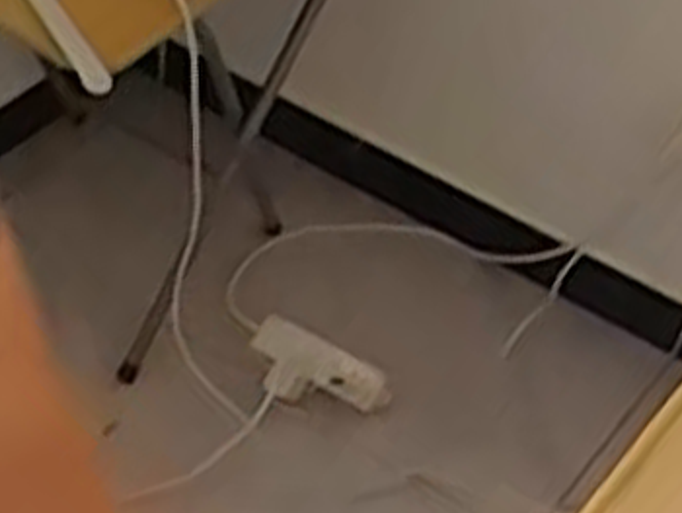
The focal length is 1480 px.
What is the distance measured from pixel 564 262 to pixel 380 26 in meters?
0.352

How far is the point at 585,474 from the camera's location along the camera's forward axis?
1635 mm

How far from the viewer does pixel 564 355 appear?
1761mm

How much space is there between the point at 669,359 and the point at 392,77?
46.4 cm

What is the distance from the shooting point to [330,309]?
168.0cm

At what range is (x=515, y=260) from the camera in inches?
72.10

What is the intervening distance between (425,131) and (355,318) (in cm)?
28.2

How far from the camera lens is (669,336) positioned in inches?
70.38

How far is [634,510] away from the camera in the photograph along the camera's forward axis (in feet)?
4.394

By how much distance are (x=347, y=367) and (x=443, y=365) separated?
109 mm

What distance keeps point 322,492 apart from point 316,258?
268mm

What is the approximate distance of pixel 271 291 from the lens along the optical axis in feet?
5.551

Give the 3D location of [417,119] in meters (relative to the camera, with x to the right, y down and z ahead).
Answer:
(0.090, -0.163, 1.833)

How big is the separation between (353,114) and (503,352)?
0.358 m

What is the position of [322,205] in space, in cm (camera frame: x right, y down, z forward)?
(-2.5, -6.5, 195.3)

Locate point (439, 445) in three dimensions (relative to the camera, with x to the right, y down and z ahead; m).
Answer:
(0.106, 0.206, 1.634)

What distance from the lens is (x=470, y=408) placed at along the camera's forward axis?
5.453 ft

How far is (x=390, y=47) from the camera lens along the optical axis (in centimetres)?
178.9
